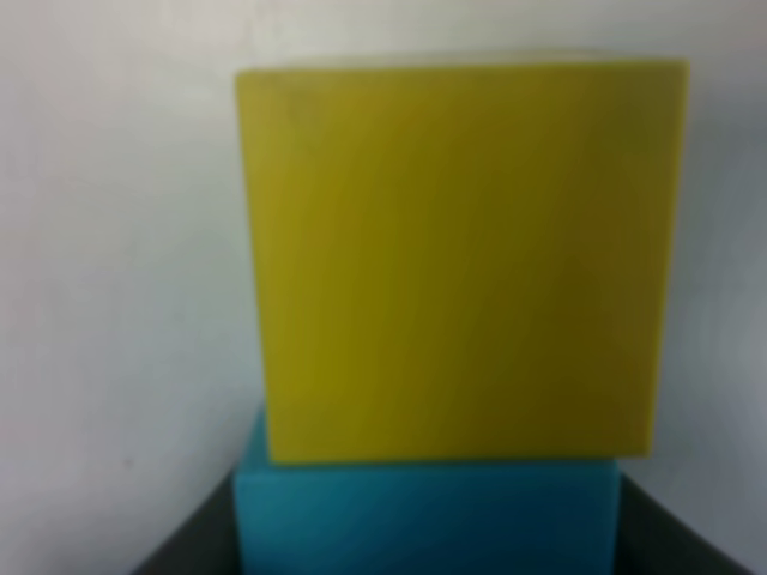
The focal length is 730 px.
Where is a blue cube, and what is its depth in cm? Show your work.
Location: (426, 527)
Edges: (234, 495), (618, 495)
Apparent span = 618 - 234 = 384 px
True span ≈ 4.5 cm
Depth = focal length * true span / apparent span = 730 * 4.5 / 384 = 8.6 cm
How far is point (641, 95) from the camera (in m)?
0.072
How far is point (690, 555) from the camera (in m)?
0.097
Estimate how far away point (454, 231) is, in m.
0.075
